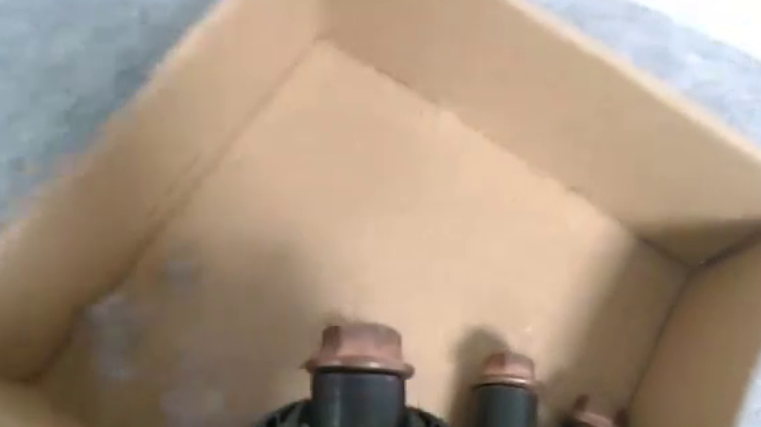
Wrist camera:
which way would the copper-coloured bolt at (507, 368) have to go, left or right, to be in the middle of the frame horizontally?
left
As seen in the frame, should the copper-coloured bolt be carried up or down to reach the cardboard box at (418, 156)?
up
